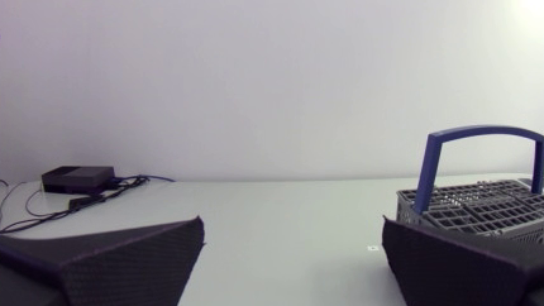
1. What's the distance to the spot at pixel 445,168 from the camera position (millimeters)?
roughly 788 mm
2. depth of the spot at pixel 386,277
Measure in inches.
roughly 13.8 in
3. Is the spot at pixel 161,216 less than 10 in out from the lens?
no
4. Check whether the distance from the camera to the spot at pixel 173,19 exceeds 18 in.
yes
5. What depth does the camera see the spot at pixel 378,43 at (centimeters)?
roughly 71.6 cm
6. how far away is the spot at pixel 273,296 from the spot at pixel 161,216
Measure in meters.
roughly 0.346 m
